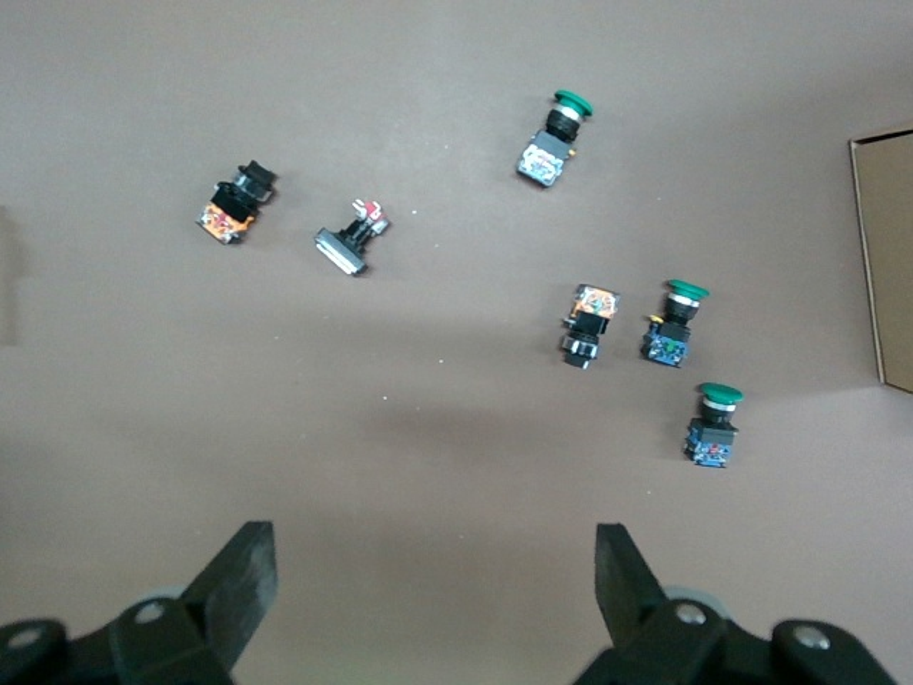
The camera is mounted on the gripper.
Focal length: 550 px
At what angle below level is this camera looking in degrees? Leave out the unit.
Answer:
79
